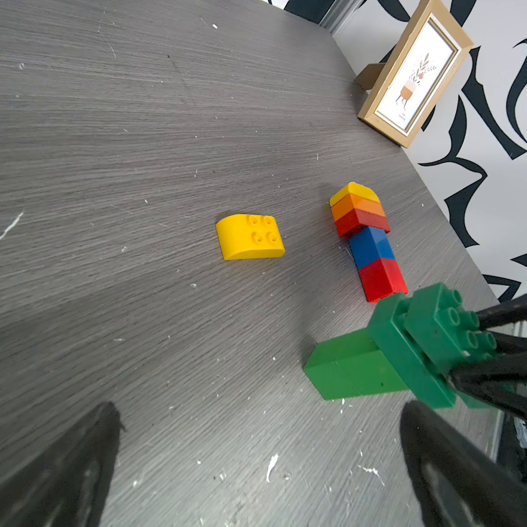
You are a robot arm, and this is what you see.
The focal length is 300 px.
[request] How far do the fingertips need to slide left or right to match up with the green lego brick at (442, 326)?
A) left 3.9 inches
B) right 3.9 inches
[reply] B
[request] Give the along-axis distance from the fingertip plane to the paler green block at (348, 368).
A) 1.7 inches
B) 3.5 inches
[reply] B
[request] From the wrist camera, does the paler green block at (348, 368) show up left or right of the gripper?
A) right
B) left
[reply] A
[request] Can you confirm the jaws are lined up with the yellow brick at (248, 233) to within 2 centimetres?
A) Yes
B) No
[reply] A
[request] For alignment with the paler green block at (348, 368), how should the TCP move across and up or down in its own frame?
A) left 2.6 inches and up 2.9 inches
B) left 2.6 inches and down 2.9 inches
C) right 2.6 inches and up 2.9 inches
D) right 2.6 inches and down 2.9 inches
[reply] D
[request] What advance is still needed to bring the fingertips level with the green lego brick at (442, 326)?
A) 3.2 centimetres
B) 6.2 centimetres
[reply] B
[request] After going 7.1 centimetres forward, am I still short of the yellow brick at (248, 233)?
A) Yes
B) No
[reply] A
